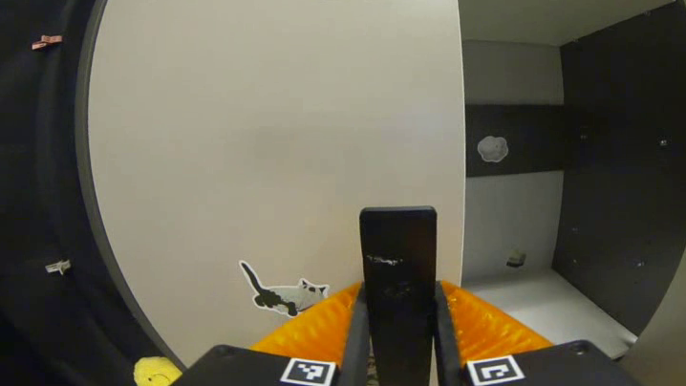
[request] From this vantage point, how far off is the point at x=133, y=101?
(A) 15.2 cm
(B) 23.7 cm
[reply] A
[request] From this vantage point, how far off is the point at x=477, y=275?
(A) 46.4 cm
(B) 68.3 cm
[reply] A
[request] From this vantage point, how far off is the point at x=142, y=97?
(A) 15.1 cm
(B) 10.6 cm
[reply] A
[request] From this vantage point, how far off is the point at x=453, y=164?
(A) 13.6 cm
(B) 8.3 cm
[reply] A
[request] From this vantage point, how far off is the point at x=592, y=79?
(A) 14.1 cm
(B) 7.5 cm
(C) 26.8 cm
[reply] C
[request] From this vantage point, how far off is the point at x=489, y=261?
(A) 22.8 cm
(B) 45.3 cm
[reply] B
